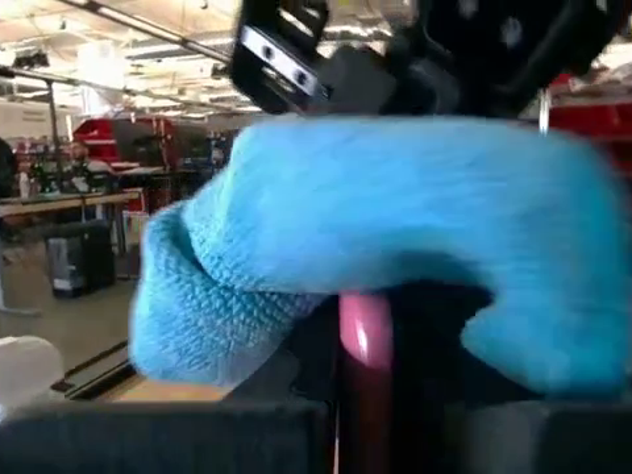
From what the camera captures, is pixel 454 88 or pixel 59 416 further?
pixel 454 88

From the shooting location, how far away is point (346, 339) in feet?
0.255

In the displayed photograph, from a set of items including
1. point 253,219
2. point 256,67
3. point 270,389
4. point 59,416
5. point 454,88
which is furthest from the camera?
point 256,67

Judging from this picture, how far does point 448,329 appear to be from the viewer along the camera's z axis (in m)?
0.085

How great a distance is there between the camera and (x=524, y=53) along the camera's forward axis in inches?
5.62

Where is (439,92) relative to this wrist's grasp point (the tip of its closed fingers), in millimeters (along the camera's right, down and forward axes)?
(33, -72, 43)

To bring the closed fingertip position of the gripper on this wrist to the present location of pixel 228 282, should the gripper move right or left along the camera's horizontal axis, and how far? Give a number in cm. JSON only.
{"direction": "left", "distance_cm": 2.9}

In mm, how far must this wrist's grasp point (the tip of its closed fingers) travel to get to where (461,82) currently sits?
94

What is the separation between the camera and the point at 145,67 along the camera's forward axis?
190.63 inches

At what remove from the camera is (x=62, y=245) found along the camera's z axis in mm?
3454

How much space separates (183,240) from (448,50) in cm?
11.7

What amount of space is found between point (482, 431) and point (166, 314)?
6.6cm

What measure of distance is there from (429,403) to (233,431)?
0.118 ft

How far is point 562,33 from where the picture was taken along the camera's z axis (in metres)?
0.133

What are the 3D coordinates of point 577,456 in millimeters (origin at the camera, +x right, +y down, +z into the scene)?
(22, 19, 35)

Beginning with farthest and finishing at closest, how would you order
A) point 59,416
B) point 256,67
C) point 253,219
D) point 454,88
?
point 256,67, point 454,88, point 253,219, point 59,416

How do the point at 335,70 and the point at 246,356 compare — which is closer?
the point at 246,356

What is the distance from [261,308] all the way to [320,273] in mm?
16

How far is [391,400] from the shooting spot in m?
0.077

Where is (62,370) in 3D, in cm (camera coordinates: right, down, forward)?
(-16.8, 8.9, 28.1)

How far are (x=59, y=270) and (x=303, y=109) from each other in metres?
3.958

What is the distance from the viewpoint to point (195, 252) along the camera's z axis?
88mm

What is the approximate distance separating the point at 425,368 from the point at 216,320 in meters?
0.043

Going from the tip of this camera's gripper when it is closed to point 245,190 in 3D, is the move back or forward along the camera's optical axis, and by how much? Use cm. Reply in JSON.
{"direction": "back", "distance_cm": 2.7}

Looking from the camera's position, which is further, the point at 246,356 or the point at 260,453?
the point at 246,356

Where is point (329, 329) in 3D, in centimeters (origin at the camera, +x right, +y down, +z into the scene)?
(0.3, 1.8, 8.2)

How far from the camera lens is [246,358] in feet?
0.300
